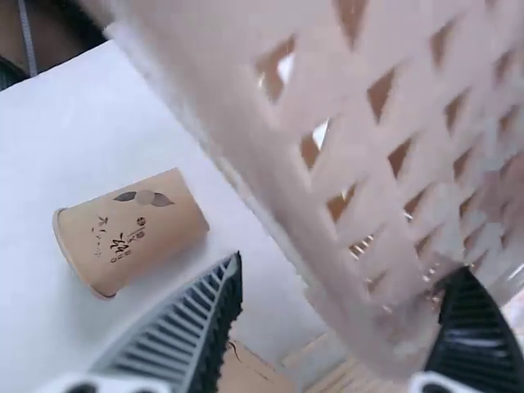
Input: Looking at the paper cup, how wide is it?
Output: 2.3 inches
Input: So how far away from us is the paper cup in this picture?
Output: 9.4 inches
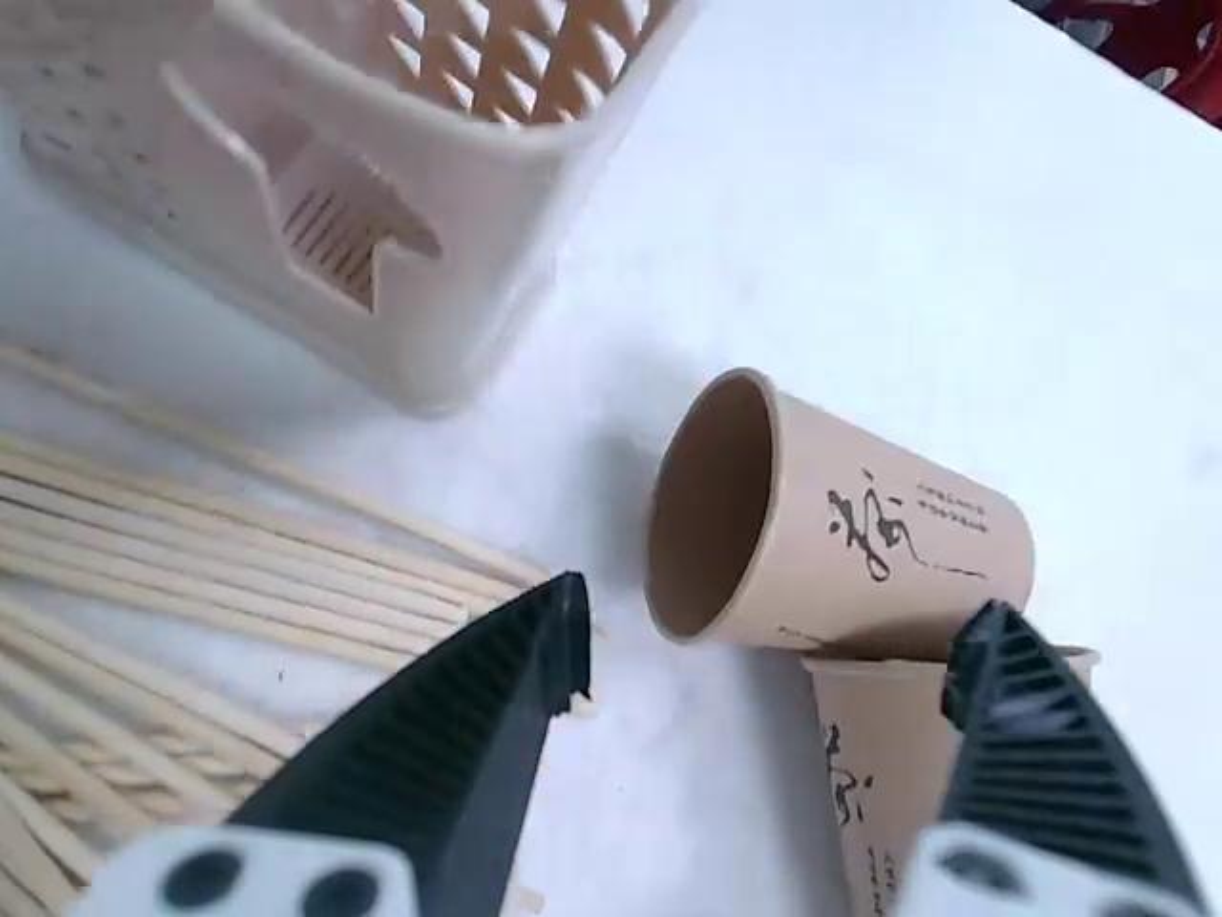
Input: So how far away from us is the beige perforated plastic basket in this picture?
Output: 10.6 inches
